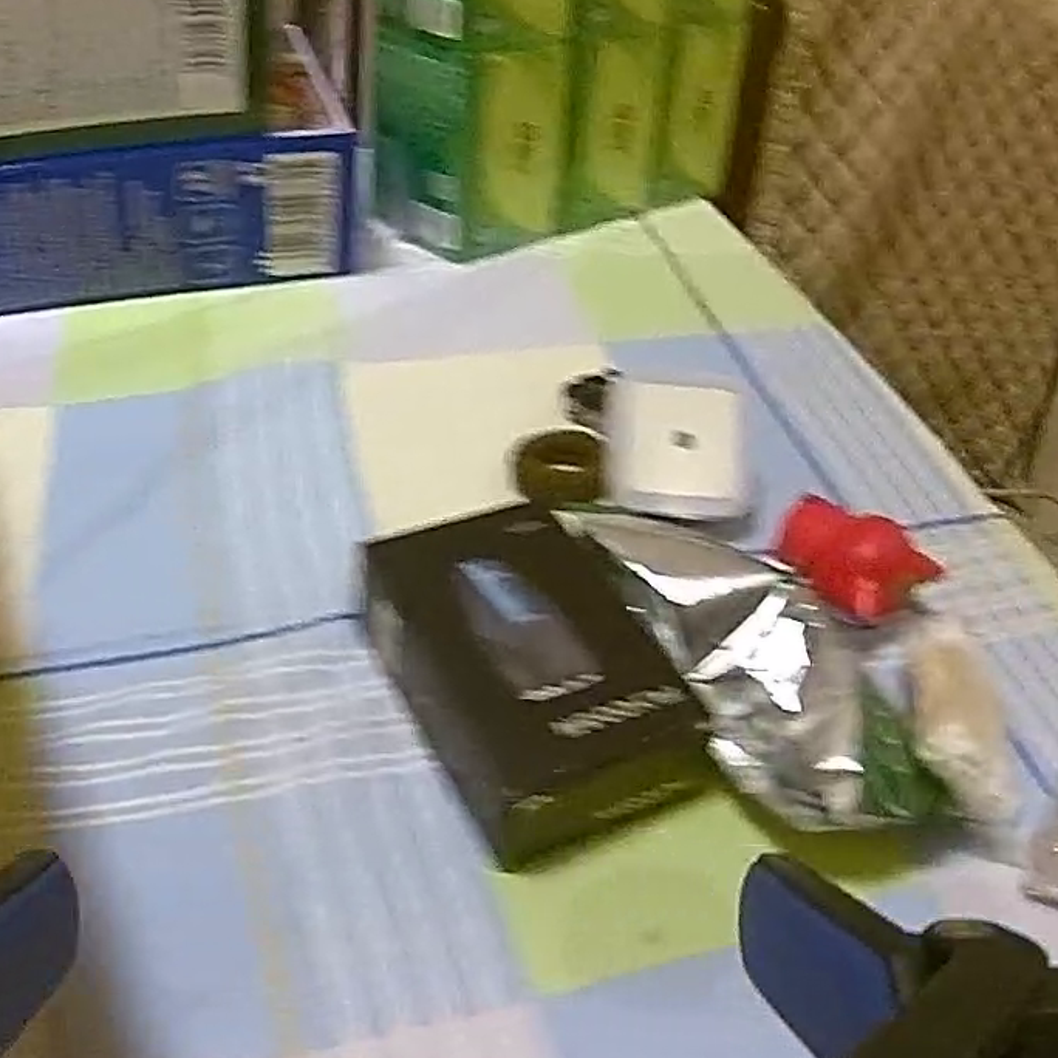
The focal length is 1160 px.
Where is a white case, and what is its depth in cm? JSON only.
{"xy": [684, 446], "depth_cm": 49.0}
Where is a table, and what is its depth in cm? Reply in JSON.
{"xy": [197, 539], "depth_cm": 48.5}
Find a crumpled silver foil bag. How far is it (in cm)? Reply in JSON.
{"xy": [730, 662], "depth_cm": 41.2}
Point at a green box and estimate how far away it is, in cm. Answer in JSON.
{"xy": [73, 13], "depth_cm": 50.6}
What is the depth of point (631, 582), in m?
0.428
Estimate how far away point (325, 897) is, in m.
0.362
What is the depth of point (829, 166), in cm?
81.4
